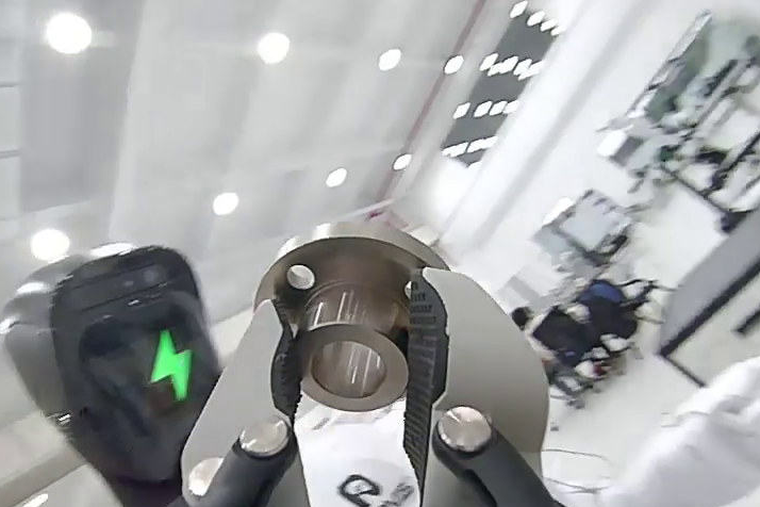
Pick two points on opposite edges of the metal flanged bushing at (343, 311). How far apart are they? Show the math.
True size ≈ 4.0 cm
Opposite edges: (259, 283), (405, 332)
Size in pixels = √((405 − 259)² + (332 − 283)²) = 154 px
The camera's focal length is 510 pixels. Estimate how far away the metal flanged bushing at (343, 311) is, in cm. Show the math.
Distance = focal length × true size / size in pixels = 510 × 4.0 / 154 = 13.2 cm
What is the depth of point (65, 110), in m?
3.489
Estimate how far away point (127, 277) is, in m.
0.454
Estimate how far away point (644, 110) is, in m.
5.883
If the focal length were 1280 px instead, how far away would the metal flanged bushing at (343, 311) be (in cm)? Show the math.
Distance = focal length × true size / size in pixels = 1280 × 4.0 / 154 = 33.2 cm
